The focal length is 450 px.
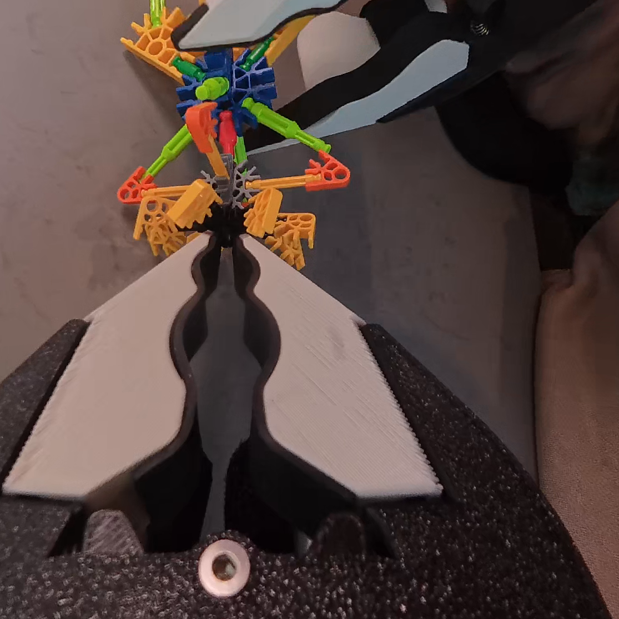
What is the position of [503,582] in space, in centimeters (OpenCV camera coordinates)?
(2.2, 3.3, 6.2)

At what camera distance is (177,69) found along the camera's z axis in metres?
0.166

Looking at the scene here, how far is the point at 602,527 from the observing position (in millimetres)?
256

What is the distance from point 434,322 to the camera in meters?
0.256

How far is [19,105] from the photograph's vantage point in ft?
0.455

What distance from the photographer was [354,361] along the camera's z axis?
0.091 metres

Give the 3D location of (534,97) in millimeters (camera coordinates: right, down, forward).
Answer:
(147, -147, 330)

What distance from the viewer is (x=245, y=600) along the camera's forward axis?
5.1cm

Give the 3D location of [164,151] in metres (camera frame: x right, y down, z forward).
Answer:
(-0.054, -0.058, 0.153)

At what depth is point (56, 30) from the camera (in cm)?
15.5

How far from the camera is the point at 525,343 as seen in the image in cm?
30.7

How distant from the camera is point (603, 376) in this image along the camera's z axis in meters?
0.292
